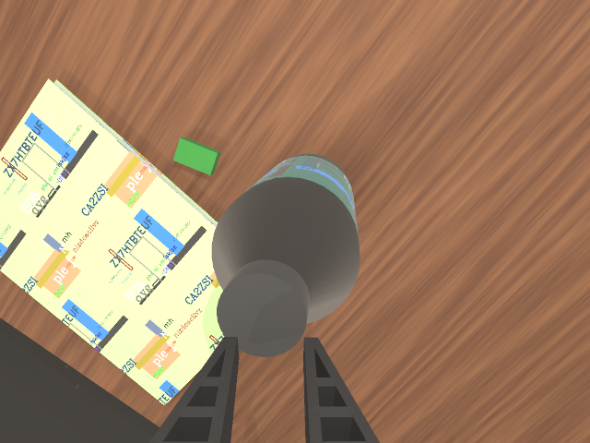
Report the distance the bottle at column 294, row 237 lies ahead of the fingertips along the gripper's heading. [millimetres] About 40 mm.
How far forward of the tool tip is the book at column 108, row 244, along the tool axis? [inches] About 7.2 in.
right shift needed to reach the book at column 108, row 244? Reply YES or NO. NO.
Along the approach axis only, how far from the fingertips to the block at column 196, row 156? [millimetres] About 195 mm.
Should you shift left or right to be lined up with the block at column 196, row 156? Left.
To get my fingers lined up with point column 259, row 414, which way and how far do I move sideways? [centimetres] Left 2.2 cm.
